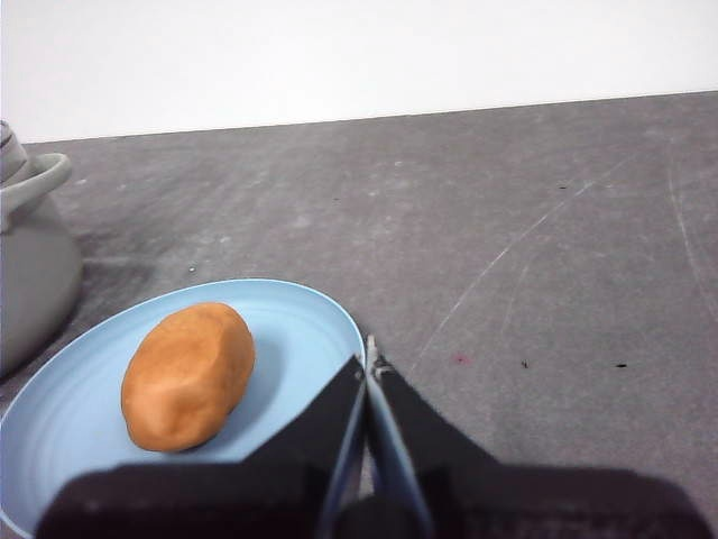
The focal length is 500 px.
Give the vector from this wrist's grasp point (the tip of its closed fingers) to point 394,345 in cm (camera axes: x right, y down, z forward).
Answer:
(1.7, 2.4, 19.1)

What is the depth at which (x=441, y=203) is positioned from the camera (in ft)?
1.601

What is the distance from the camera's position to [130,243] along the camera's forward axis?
1.629 feet

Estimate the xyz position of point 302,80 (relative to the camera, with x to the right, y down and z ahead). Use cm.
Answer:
(-9.8, -27.9, 75.5)

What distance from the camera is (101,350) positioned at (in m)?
0.331

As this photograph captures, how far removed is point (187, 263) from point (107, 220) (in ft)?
0.543

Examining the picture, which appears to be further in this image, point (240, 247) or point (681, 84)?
point (681, 84)

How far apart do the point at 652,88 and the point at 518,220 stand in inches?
15.57

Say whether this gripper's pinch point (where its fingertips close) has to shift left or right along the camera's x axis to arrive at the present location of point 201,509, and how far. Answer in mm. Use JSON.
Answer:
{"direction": "left", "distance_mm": 17}

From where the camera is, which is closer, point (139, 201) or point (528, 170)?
point (528, 170)

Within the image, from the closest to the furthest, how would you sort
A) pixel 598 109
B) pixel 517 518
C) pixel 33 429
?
pixel 517 518 → pixel 33 429 → pixel 598 109

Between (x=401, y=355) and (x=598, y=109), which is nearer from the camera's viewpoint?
(x=401, y=355)

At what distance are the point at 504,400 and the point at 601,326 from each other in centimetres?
8.8

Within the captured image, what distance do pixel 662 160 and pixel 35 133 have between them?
952 mm

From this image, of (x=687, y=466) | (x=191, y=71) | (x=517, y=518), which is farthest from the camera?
(x=191, y=71)

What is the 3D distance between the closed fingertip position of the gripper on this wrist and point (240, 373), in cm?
16.5

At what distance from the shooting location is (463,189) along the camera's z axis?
509 mm

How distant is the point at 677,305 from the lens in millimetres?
322

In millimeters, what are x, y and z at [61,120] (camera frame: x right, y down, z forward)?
(-517, -248, 856)

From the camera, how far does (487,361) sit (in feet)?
0.991

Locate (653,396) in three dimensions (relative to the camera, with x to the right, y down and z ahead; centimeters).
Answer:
(14.9, 6.7, 26.5)

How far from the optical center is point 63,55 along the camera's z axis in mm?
788

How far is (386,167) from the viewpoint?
58.4 centimetres

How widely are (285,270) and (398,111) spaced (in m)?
0.426

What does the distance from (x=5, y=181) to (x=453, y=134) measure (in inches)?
19.34

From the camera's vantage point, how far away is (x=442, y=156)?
23.33 inches

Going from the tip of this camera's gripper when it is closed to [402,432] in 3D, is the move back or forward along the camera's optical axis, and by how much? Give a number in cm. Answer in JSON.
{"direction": "back", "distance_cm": 4.5}
